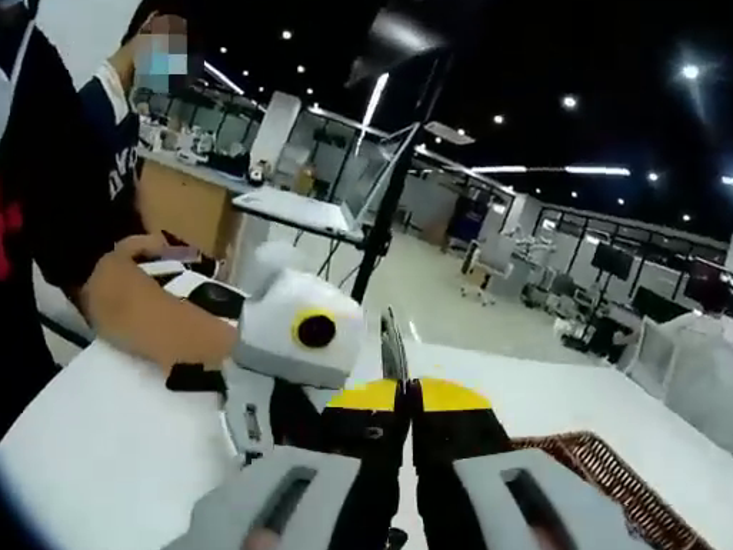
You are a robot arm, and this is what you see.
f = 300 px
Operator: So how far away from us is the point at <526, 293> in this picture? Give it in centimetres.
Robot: 469.0
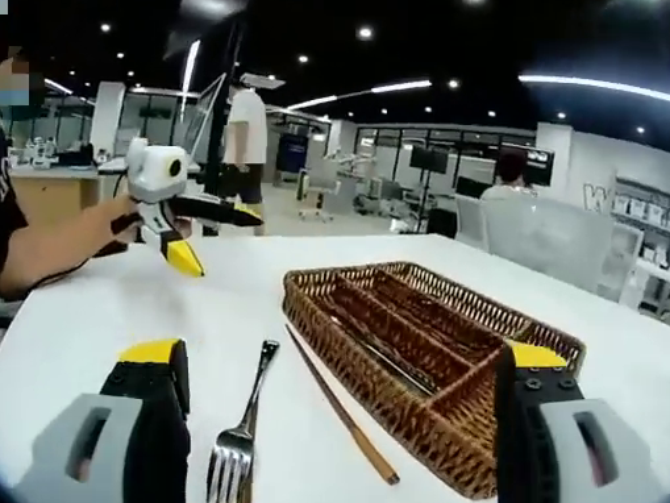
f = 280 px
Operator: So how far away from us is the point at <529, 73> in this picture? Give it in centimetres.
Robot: 258.9
